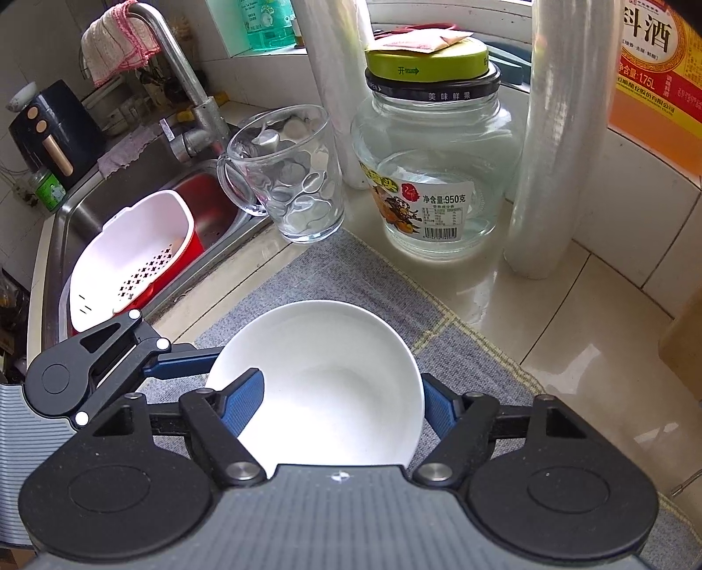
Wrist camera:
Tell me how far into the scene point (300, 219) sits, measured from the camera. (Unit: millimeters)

I'd say 252 millimeters.

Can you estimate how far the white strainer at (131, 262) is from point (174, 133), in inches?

Just about 7.9 inches.

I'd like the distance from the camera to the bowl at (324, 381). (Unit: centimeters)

Its depth is about 15.4 centimeters.

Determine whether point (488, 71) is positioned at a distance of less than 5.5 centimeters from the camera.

no

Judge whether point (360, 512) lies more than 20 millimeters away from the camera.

yes

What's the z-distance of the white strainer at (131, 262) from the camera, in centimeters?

The camera is 41.6 centimeters from the white strainer at (131, 262).

